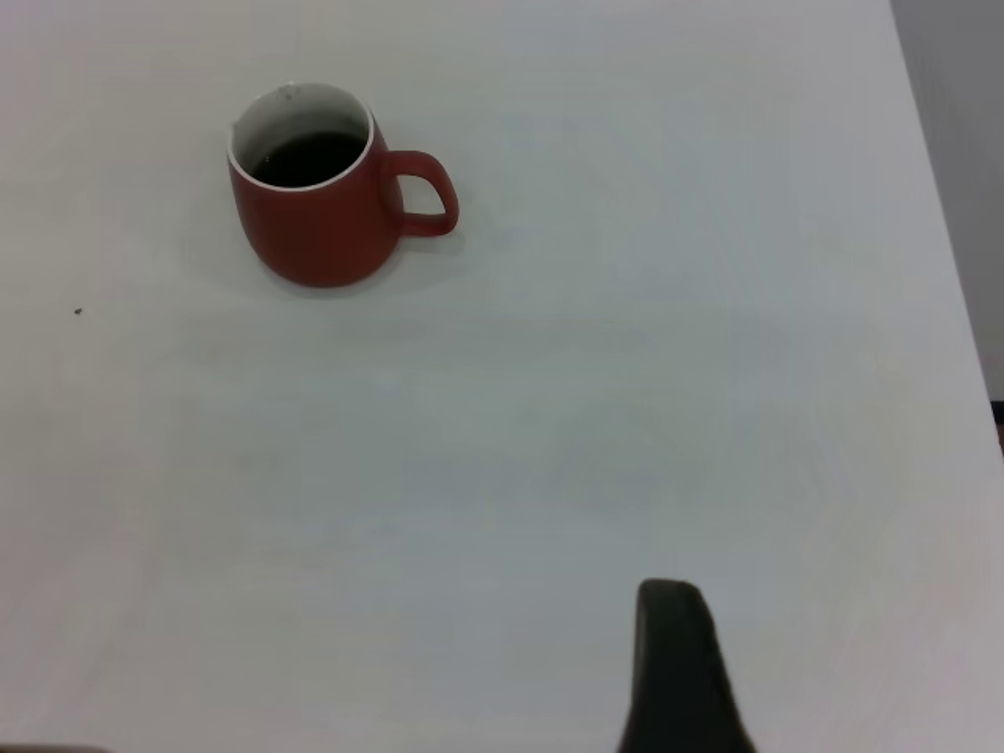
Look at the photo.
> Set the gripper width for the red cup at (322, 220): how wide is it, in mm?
94 mm.
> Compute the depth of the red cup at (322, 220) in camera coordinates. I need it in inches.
20 in.
